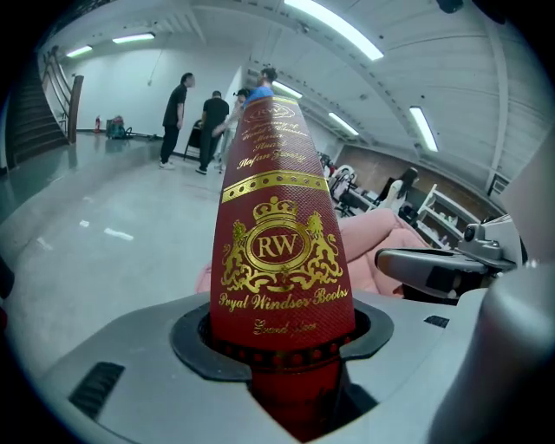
Could you tell me how far apart the spot at x=367, y=289 and the spot at x=377, y=125 really are? Answer in m. Answer in JSON.
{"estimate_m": 4.388}

Could you tell me how far apart the spot at x=245, y=198 and the spot at x=290, y=218 really are? Answer in m. Answer in JSON.
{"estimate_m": 0.027}

Could you tell me how far apart the spot at x=378, y=148 and the spot at x=284, y=177 really are? Answer in m. Answer in JSON.
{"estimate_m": 5.438}

Depth order question: does the spot at x=290, y=218 come after the spot at x=378, y=148 going away from the camera? Answer in JSON.
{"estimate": false}

